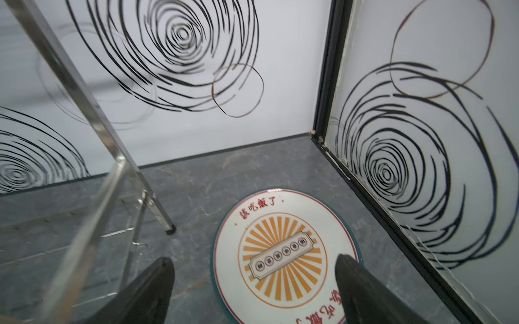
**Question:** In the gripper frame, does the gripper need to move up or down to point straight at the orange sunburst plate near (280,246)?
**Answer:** Down.

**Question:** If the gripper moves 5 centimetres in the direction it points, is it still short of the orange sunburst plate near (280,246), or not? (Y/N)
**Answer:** Y.

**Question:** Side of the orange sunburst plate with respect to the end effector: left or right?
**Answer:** Right.

